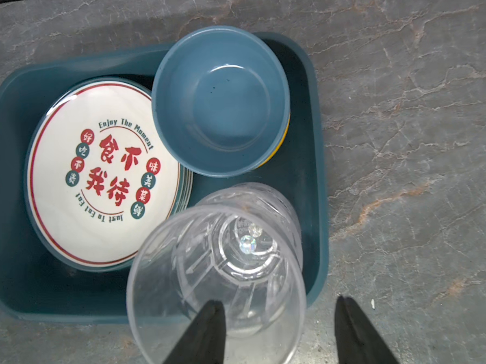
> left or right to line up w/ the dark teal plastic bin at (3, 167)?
left
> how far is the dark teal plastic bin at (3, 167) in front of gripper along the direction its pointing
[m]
0.204 m
